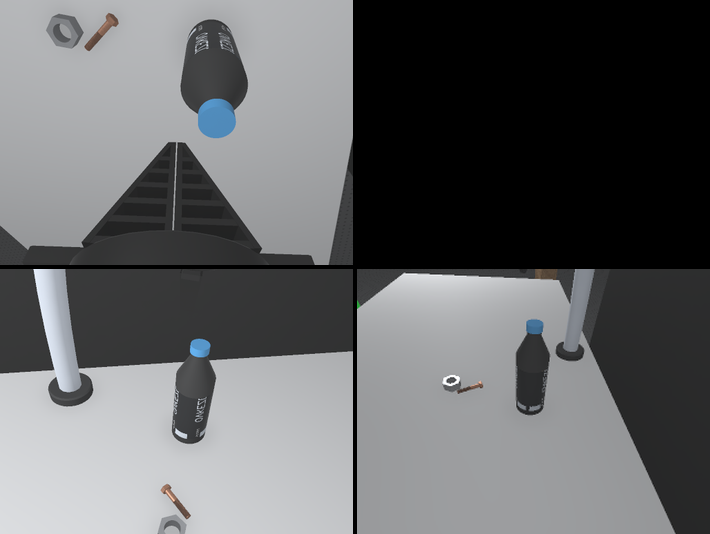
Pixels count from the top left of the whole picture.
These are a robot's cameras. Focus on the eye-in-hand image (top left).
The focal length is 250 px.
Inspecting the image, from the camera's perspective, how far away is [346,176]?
133.8cm

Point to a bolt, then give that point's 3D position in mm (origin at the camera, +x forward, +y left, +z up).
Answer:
[102, 31], at (355, 102, 140)

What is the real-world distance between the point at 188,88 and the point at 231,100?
0.141ft

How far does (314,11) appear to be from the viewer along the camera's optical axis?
32.9 centimetres

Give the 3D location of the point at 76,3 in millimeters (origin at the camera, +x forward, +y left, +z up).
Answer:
(348, 136, 175)

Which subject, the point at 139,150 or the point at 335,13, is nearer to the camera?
the point at 335,13

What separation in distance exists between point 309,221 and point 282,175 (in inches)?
7.11

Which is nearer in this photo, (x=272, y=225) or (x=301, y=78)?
(x=301, y=78)

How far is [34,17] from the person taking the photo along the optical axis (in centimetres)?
36.4

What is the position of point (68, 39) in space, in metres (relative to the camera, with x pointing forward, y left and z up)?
(0.374, 0.157, 0.136)

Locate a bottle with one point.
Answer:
(213, 78)

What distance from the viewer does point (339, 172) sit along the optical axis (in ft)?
1.596

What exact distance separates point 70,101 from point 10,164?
0.239 m

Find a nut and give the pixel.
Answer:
(58,34)

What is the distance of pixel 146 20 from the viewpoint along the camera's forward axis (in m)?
0.353

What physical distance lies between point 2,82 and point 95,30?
0.197m

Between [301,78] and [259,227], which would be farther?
[259,227]

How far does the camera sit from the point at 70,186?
57.5cm

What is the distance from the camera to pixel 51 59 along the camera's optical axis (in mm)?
399

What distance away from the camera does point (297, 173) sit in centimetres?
49.6
